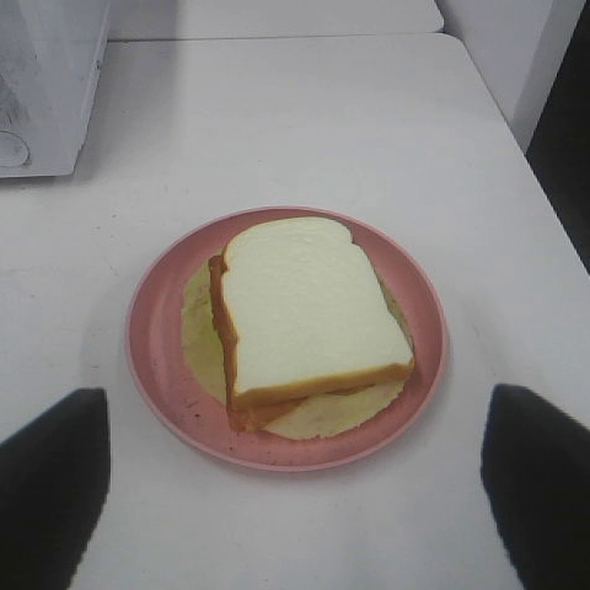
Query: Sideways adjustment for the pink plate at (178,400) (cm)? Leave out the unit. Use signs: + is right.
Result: -6.9
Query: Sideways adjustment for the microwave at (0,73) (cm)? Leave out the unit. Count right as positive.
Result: -20.0
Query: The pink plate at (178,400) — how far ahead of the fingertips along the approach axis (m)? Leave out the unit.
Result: 0.229
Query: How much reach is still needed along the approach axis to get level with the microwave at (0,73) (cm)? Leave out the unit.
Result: 35.8
